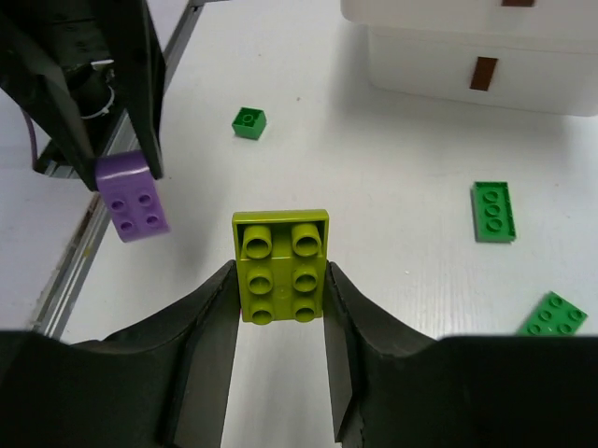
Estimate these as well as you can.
Reading the scene left to right like a line of text, which comes first, the green brick at (492, 212) or the purple lego at (123, 176)?
(A) the purple lego
(B) the green brick
(A) the purple lego
To drag the yellow-green lego at (281, 246) away from the purple lego at (123, 176), should I pull it rightward in the picture?
(A) no
(B) yes
(B) yes
From the camera's viewpoint, on which side of the yellow-green lego at (281, 246) is the green brick at (492, 212) located: right or left?
(A) left
(B) right
(B) right
Would it be incorrect to say the purple lego at (123, 176) sits farther from the lens than the green brick at (492, 212)?
(A) yes
(B) no
(A) yes
If the items were listed from top to bottom as they appear in the image, would the purple lego at (123, 176) come before the yellow-green lego at (281, 246)?
(A) yes
(B) no
(A) yes
Trimming the picture strip by strip from its bottom, does the yellow-green lego at (281, 246) survive longer than the purple lego at (123, 176)?
(A) yes
(B) no
(B) no
